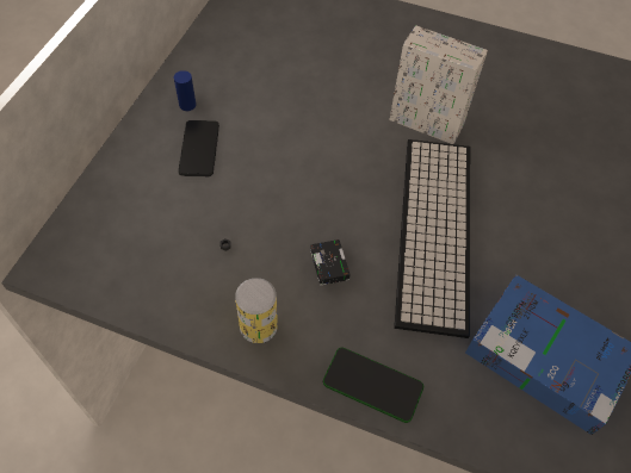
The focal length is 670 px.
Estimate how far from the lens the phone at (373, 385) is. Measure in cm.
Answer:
111
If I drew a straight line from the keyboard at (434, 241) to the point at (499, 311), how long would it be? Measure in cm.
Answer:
19
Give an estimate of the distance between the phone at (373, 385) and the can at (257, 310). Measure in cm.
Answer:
24
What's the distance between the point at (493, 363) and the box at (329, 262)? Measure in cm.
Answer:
33
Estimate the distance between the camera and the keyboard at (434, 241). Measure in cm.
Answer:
126
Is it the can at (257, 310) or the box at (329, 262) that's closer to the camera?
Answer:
can
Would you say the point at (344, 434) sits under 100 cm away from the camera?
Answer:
No
